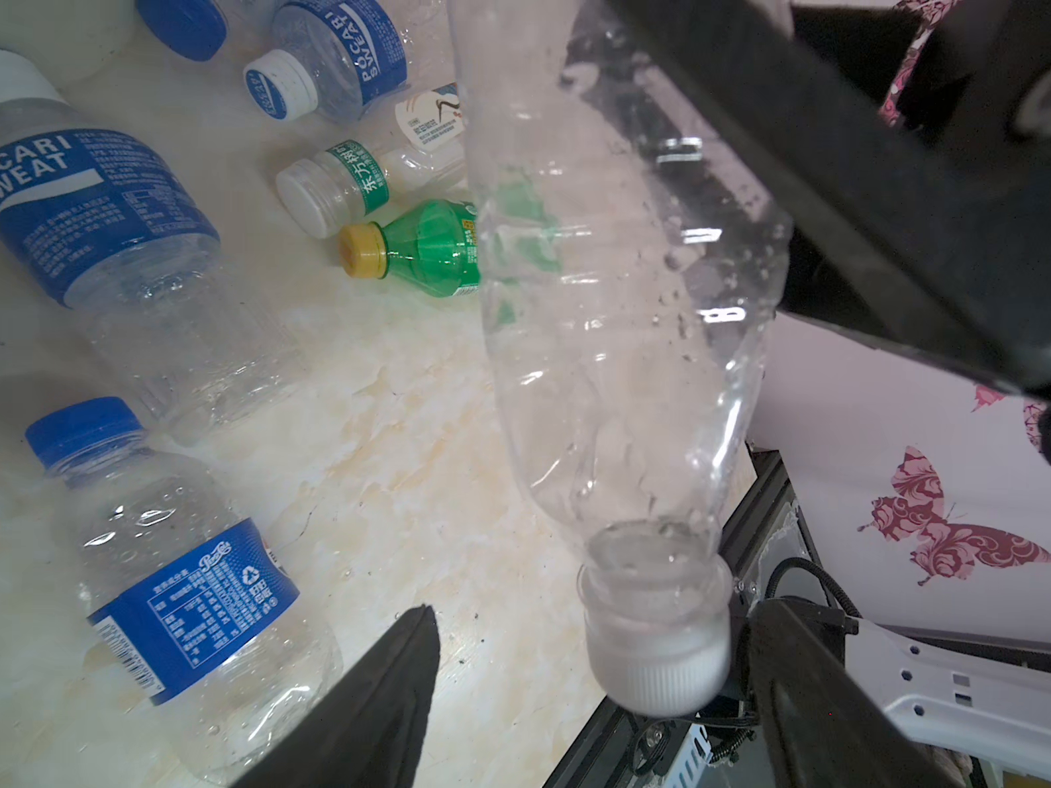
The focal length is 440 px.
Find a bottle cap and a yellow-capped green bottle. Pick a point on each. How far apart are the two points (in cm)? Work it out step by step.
Bottle cap: pixel (277, 78), depth ≈ 24.6 cm
Yellow-capped green bottle: pixel (422, 246), depth ≈ 28.2 cm
Offset in the image plane ≈ 10.3 cm
Depth offset = 28.2 − 24.6 = 3.6 cm
Distance = √(offset in the image plane² + depth offset²) = √(10.3² + 3.6²) = 10.9 cm
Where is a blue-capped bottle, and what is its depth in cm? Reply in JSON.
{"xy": [193, 605], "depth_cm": 17.2}
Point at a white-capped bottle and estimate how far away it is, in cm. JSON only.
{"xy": [334, 186], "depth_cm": 26.1}
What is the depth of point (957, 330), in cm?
5.0
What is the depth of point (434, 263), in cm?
28.8
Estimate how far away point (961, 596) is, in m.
0.570
